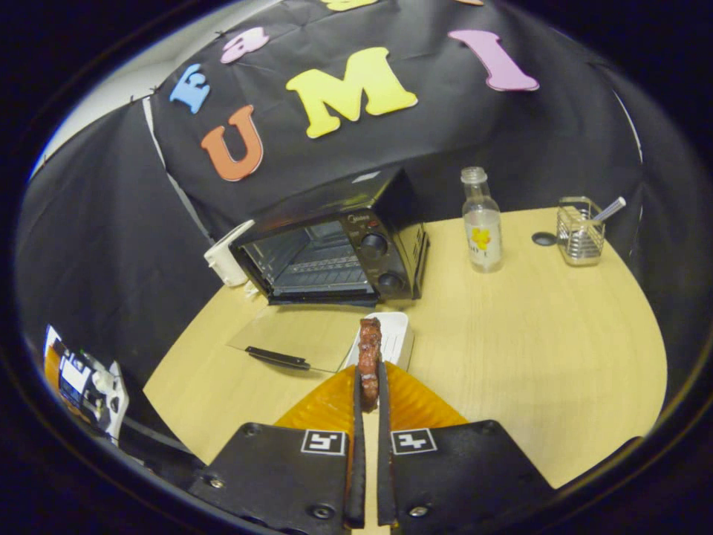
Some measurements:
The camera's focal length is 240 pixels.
Operator: The black electric oven at column 334, row 245 — depth in cm? Spell it out.
Robot: Fifty-nine centimetres
Operator: The white rectangular dish at column 394, row 338 — depth in cm? Spell it out.
Robot: Twenty-nine centimetres
Operator: The wooden table at column 542, row 350 — depth in cm? Spell it out.
Robot: Twenty-one centimetres
Operator: The spot at column 190, row 400 — depth in cm? Spell it out.
Robot: Thirty-six centimetres
Operator: The spot at column 323, row 246 — depth in cm? Spell it out.
Robot: Sixty-one centimetres
Operator: The spot at column 542, row 380 — depth in cm? Spell it out.
Robot: Eighteen centimetres
Operator: Which of the spot at column 243, row 162 and the spot at column 220, row 422 is the camera farther from?
Robot: The spot at column 243, row 162
Operator: what depth is the spot at column 269, row 264 at
Report lengths in cm. Spell it out.
Robot: Fifty-three centimetres
